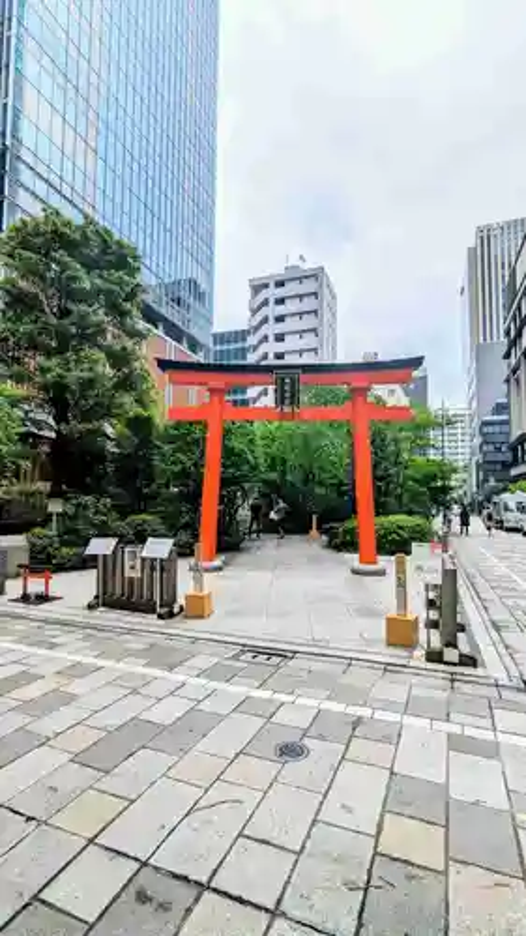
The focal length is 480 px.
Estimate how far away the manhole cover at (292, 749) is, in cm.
331.3
